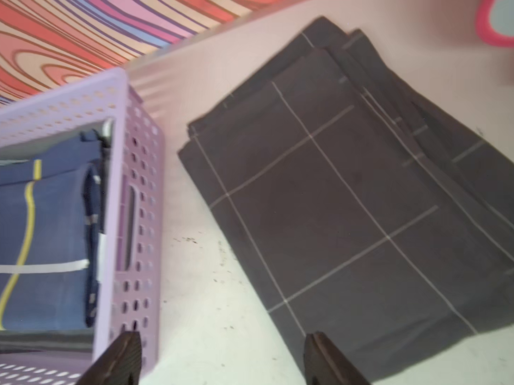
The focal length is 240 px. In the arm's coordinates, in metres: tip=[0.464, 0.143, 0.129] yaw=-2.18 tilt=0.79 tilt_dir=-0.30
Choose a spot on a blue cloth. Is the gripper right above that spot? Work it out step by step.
Blue cloth: pixel (51, 300)
Where the gripper would land: (267, 316)
Error right in the picture ≈ -0.189 m
Error up in the picture ≈ 0.007 m
Picture right, in the arm's axes = (cos(yaw), sin(yaw)) = (cos(-2.18), sin(-2.18)) = (-0.572, -0.820)
Picture up, in the arm's axes = (-sin(yaw), cos(yaw)) = (0.820, -0.572)
Move = error right × picture right + error up × picture up = -0.189 × (-0.572, -0.820) + 0.007 × (0.820, -0.572) = (0.114, 0.151) m
Goal = tip + move = (0.464, 0.143) + (0.114, 0.151) = (0.578, 0.294) m
Length of the move = √(0.114² + 0.151²) = 0.189 m
Lined up (within 0.02 m)? 0.189 ≥ 0.02, so no
